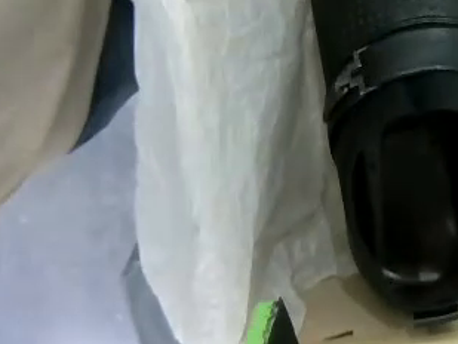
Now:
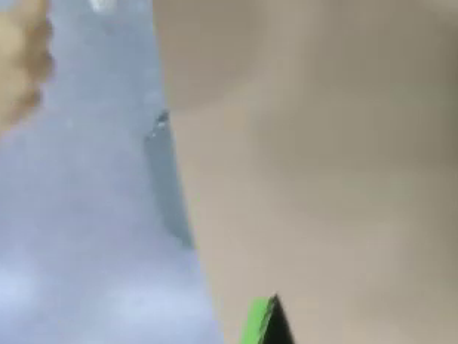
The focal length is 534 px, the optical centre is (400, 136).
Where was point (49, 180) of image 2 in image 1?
[0, 270]
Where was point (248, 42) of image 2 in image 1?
hidden
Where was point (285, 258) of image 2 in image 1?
out of view
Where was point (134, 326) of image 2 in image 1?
out of view
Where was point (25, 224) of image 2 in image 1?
out of view
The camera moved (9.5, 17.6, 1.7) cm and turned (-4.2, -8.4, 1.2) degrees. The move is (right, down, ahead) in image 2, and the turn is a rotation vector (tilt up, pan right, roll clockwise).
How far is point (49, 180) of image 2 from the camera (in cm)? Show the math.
Match in image 1: (0, 270)
Lens distortion: too large to triangulate
Depth ≈ 132.6 cm
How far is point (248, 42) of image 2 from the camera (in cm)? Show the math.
Match in image 1: hidden, so can't triangulate
Depth ≈ 34.2 cm
